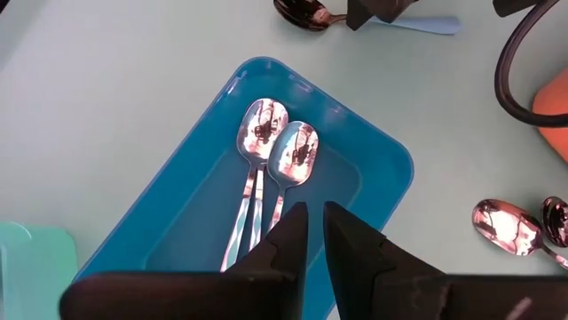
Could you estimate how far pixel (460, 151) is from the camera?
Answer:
0.256 metres
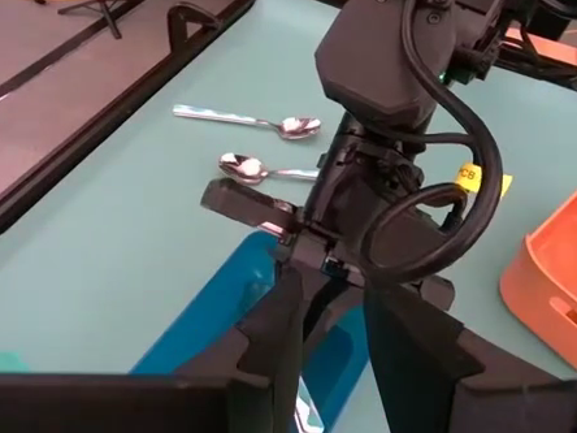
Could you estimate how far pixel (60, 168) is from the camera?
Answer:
0.435 metres
